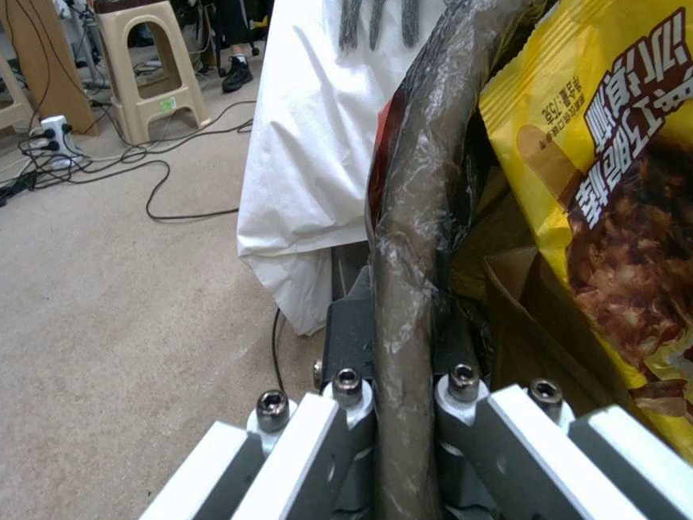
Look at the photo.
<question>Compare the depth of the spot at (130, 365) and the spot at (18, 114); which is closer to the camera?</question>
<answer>the spot at (130, 365)</answer>
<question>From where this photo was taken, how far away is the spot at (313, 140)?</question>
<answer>about 40.5 cm</answer>
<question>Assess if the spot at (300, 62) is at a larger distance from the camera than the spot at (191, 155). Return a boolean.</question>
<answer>false</answer>
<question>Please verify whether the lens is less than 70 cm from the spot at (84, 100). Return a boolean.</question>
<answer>false</answer>
